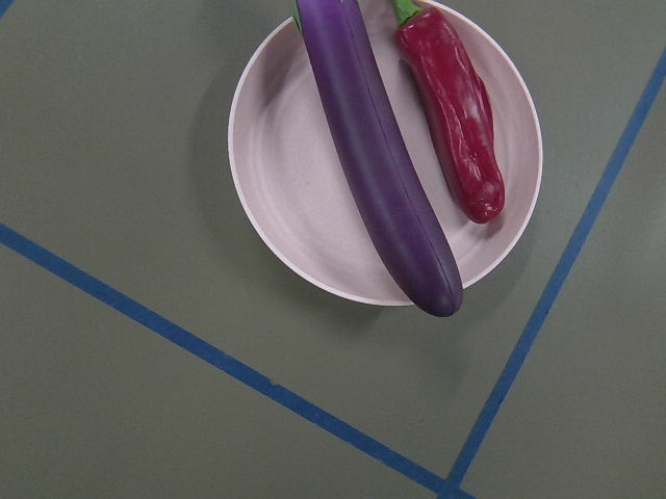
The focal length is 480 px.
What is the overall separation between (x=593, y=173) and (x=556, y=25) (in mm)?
112

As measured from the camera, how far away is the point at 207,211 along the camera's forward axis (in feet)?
1.008

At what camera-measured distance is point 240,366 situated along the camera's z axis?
0.988ft

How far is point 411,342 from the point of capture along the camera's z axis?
1.036 feet

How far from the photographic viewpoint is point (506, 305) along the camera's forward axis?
327 mm

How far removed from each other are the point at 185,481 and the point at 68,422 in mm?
78

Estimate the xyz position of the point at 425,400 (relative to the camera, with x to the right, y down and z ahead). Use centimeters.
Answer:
(6.0, 9.7, 31.4)

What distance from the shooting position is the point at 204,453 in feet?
0.964

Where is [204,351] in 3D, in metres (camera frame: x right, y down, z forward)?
(-0.080, 0.062, 0.299)

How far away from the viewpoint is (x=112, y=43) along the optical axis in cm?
30.9

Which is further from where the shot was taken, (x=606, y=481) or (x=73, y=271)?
(x=606, y=481)

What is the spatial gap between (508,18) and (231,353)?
304 millimetres

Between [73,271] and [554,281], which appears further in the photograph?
[554,281]

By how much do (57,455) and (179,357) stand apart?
89 mm

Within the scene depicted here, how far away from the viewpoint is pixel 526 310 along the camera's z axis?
1.075 feet

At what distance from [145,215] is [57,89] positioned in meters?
0.096

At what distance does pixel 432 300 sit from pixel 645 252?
0.611 feet

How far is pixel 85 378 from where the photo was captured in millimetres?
289

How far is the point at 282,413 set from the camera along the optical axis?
302 mm

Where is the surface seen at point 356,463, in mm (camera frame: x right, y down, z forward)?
(15, 134, 304)

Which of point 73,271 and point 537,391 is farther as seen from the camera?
point 537,391
